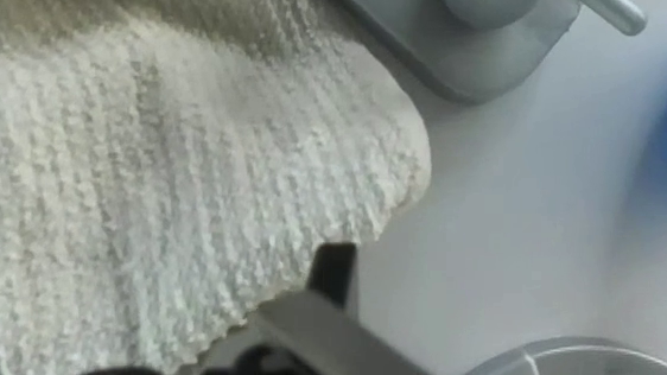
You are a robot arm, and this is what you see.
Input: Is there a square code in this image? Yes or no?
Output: No
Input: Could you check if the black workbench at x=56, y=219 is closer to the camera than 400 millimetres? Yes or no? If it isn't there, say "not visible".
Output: not visible
